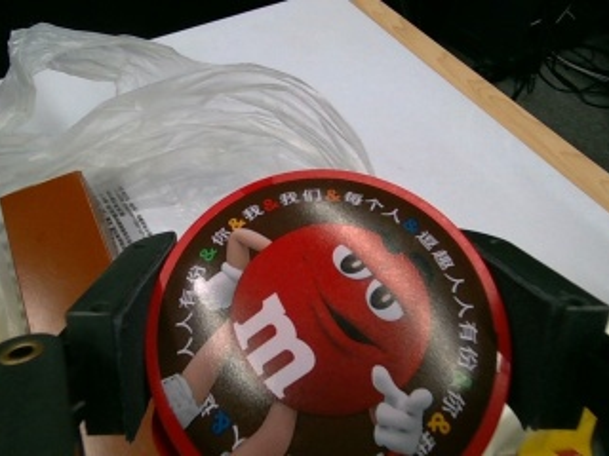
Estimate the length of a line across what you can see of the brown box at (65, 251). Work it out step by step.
Physical span ≈ 5.0 cm
Edges: (14, 265), (108, 241)
Span in pixels = √((108 − 14)² + (265 − 241)²) = 97 px
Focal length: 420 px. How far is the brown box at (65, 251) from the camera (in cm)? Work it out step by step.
Distance = focal length × physical span / span in pixels = 420 × 5.0 / 97 = 21.6 cm
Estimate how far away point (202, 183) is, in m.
0.319
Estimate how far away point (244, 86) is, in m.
0.229
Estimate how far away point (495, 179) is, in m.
0.346
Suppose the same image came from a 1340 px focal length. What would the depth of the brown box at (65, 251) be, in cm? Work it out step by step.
Distance = focal length × physical span / span in pixels = 1340 × 5.0 / 97 = 69.1 cm
